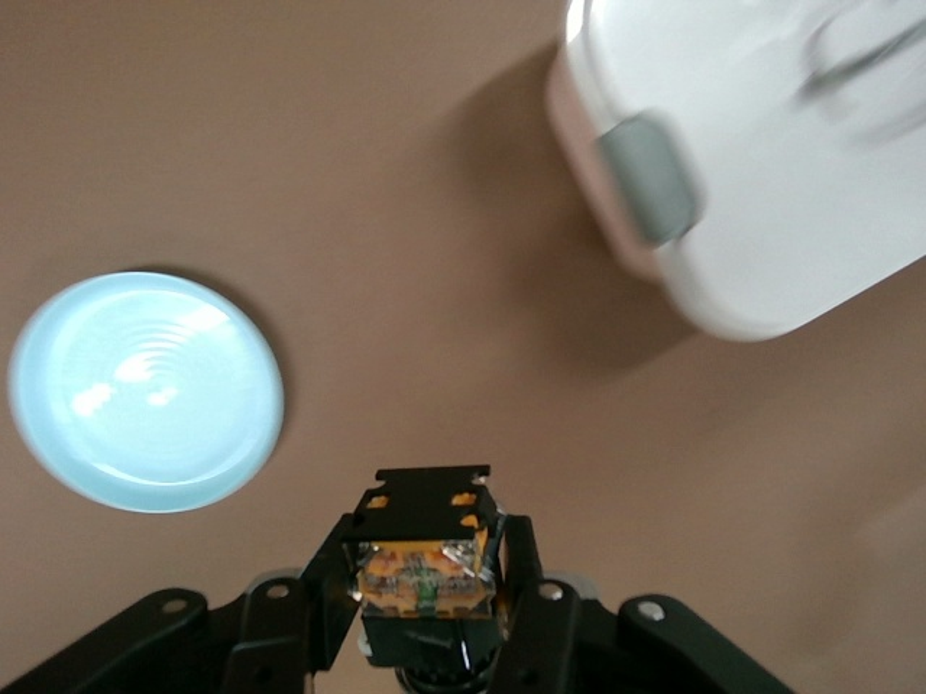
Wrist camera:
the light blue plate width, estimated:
18.9 cm
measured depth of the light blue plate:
42.3 cm
